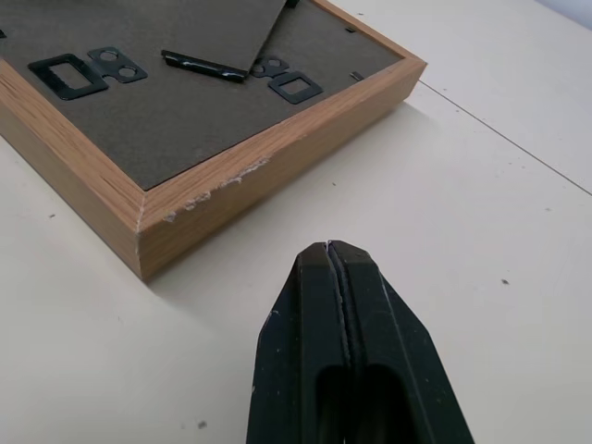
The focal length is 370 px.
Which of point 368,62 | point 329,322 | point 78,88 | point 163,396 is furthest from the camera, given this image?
point 368,62

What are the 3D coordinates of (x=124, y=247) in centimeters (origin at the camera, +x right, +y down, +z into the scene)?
(-5.0, 0.8, 10.9)

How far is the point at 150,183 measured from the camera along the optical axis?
0.10 meters

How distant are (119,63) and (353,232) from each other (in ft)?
0.39

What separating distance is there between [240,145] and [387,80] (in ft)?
0.33

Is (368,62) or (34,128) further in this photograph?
(368,62)

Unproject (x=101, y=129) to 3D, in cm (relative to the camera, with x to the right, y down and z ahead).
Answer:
(-5.8, -2.8, 11.1)

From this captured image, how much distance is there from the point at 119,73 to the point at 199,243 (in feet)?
0.24

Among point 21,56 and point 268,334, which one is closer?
point 268,334

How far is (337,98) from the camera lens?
0.16m

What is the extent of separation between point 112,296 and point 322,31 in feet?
0.57

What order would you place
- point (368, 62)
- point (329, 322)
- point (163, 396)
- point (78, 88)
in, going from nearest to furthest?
point (329, 322)
point (163, 396)
point (78, 88)
point (368, 62)

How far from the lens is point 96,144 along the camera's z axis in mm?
102

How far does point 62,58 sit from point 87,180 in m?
0.07

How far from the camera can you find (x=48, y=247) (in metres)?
0.12

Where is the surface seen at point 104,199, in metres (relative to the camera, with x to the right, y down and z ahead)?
(-0.053, -0.006, 0.102)

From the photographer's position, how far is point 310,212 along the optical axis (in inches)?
6.25

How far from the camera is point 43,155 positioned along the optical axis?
0.365 ft

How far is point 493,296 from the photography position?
0.514 feet

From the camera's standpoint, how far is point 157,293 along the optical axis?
0.12 m

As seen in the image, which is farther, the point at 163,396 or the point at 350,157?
the point at 350,157

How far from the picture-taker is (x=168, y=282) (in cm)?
12.1

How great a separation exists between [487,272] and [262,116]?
12.1cm
